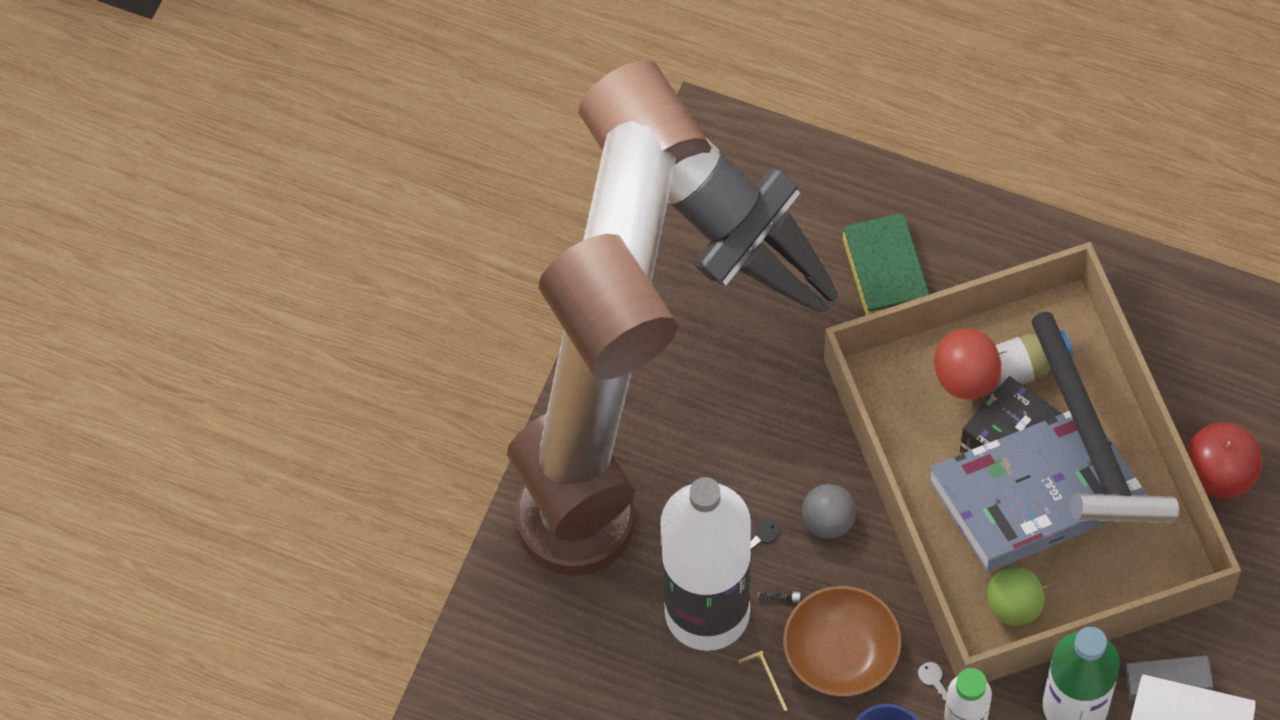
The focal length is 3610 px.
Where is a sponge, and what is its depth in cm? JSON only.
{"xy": [884, 262], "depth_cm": 387.9}
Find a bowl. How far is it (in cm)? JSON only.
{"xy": [842, 641], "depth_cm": 372.0}
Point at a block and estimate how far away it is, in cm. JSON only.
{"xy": [1171, 671], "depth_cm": 368.0}
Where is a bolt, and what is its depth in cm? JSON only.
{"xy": [780, 596], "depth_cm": 373.8}
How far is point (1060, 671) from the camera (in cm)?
355.1
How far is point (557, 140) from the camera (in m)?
5.050
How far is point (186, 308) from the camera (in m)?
4.951
